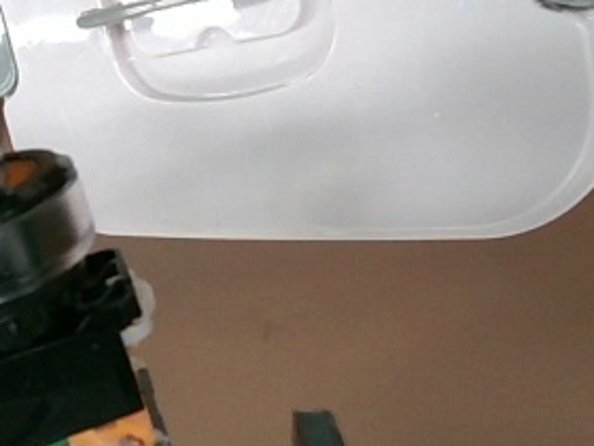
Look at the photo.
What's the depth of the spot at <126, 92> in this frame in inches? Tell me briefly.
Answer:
Looking through the camera, the spot at <126, 92> is about 16.2 inches away.
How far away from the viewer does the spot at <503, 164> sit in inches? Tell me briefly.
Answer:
From the lens, the spot at <503, 164> is about 12.9 inches away.
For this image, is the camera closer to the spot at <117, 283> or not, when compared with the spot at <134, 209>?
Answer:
yes
